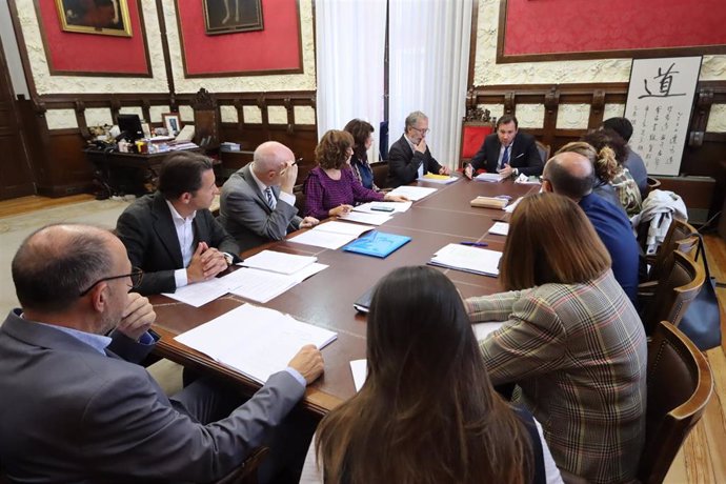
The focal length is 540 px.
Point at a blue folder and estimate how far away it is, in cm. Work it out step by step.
Position in the image: (377, 244)
Opposite edges: (343, 247), (410, 239)
Span in pixels = √((410 - 343)² + (247 - 239)²) = 67 px
Actual span ≈ 30.4 cm
Distance from the camera = focal length · actual span / span in pixels = 540 · 30.4 / 67 = 245.0 cm
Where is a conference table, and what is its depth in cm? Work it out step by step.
Position in the image: (349, 286)
Opposite edges: (185, 365), (539, 188)
Span in pixels = √((539 - 185)² + (365 - 188)²) = 396 px
Actual span ≈ 145.5 cm
Distance from the camera = focal length · actual span / span in pixels = 540 · 145.5 / 396 = 198.4 cm
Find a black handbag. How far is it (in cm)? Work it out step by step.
Position in the image: (703, 310)
Opposite edges: (702, 237), (703, 350)
Span in pixels = √((703 - 702)² + (350 - 237)²) = 113 px
Actual span ≈ 42.4 cm
Distance from the camera = focal length · actual span / span in pixels = 540 · 42.4 / 113 = 202.6 cm
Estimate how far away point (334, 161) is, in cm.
329.9
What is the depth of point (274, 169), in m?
2.670
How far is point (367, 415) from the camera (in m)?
1.049
